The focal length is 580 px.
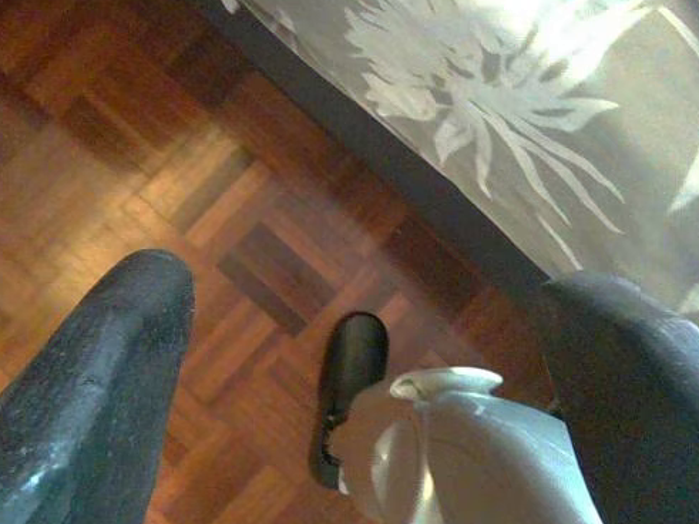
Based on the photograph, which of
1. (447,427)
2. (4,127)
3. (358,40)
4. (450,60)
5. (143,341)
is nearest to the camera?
(143,341)

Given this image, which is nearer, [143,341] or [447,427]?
[143,341]

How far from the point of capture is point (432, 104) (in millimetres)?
381

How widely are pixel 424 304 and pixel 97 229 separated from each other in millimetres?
391

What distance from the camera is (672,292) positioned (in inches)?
13.62

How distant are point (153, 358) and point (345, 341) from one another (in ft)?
1.932

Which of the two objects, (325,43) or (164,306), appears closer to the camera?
(164,306)

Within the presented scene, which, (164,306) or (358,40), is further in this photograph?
(358,40)

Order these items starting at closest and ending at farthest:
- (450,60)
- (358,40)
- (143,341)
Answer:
(143,341)
(450,60)
(358,40)

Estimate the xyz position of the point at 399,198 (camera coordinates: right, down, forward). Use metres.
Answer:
(0.058, -0.075, 0.683)

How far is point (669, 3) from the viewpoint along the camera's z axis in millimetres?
264

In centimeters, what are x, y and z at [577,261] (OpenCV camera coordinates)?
(15.2, 0.0, 38.8)

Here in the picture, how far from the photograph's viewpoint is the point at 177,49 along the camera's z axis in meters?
0.658

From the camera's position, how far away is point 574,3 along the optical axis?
27.5 centimetres

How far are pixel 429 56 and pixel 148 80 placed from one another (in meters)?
0.429

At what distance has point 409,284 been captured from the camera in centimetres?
68.2

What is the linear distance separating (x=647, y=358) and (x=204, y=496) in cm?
66.4

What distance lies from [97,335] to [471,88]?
31.3 centimetres

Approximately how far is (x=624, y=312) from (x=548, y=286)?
0.021 meters

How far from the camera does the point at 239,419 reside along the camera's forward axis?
2.149 ft

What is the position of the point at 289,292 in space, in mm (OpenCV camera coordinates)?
(-71, 36, 666)

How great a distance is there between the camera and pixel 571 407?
0.296 ft

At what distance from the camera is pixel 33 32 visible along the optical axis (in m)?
0.644
